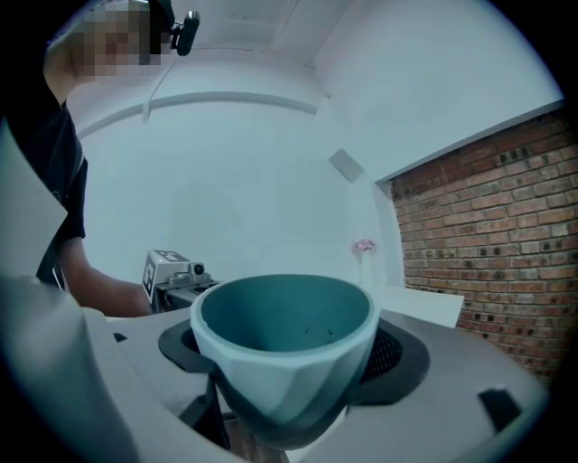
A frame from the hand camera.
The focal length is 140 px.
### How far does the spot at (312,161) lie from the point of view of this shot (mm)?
About 776 millimeters.

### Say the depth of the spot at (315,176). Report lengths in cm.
About 77 centimeters from the camera.

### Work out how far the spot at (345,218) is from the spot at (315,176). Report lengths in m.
0.31 meters

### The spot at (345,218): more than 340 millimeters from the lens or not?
yep

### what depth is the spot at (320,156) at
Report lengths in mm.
Close to 800 millimeters.

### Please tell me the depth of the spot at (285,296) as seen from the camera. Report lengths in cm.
Its depth is about 10 centimeters.

